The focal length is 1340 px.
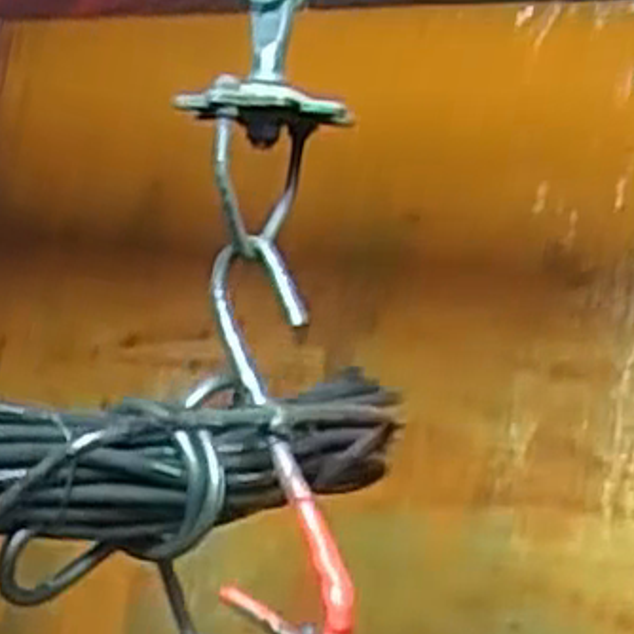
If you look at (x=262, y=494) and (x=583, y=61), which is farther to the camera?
(x=583, y=61)

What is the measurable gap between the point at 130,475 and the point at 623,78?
2.759 feet

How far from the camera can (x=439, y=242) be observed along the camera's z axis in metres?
1.37

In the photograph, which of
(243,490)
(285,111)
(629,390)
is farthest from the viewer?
(629,390)

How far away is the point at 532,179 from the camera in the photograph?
1.35 m

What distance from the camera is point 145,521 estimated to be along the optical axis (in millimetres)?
596

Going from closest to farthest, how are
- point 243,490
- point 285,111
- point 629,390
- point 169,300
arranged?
point 285,111 → point 243,490 → point 629,390 → point 169,300

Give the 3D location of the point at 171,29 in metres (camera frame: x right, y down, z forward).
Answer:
(-0.160, -0.317, 1.460)

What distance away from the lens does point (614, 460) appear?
1243 millimetres

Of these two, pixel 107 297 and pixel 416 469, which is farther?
pixel 107 297

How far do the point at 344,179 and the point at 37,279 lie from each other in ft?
1.37

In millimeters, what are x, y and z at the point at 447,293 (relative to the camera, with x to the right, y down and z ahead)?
(127, -24, 1330)

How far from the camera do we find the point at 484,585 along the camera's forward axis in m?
1.29

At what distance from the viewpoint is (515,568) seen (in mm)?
1284

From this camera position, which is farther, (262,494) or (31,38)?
(31,38)

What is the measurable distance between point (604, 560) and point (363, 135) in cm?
46.0

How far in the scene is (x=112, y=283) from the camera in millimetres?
1510

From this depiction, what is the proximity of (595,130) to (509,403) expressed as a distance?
0.27 meters

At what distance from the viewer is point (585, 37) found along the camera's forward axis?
4.248ft

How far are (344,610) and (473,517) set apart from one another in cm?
76.9

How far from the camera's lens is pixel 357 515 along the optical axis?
1362 millimetres

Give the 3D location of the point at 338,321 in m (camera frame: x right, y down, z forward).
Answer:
(0.021, 0.005, 1.354)

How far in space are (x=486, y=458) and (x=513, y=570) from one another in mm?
107
